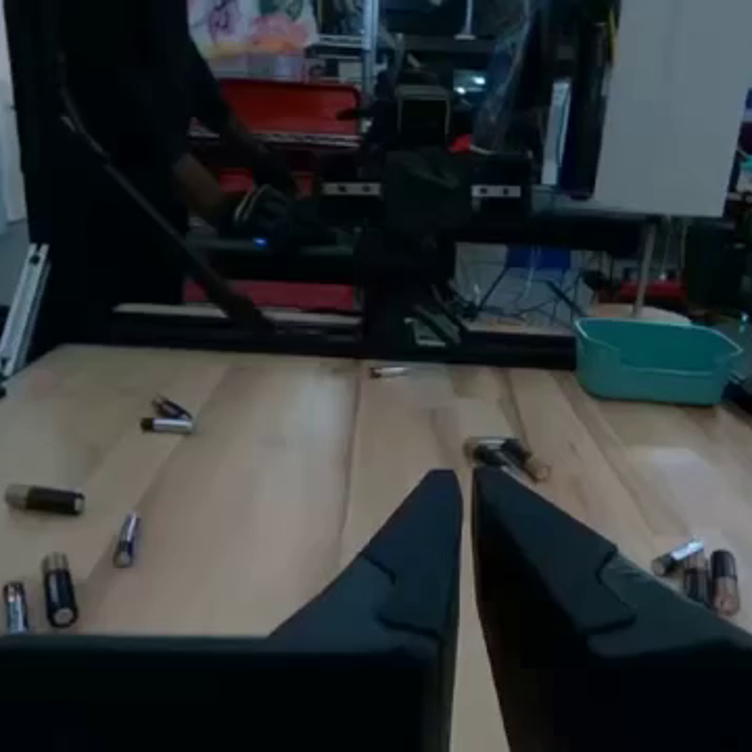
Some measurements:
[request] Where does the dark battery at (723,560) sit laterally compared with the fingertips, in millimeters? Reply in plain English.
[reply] Compared with the fingertips, the dark battery at (723,560) sits off to the side by 185 millimetres right.
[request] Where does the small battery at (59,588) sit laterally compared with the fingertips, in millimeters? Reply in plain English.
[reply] Compared with the fingertips, the small battery at (59,588) sits off to the side by 181 millimetres left.
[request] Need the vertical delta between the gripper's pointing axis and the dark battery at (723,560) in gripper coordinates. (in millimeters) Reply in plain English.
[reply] To bring the jaws onto the dark battery at (723,560) vertically in the wrist view, the gripper should travel 185 millimetres down.
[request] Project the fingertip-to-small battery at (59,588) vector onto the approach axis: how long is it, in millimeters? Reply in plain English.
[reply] The forward offset of the small battery at (59,588) from the gripper's fingertips along the gripper's axis is 189 millimetres.
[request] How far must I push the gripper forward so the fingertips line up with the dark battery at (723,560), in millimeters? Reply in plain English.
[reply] Moving straight along its axis, the tool tip reaches the level of the dark battery at (723,560) after 241 millimetres.
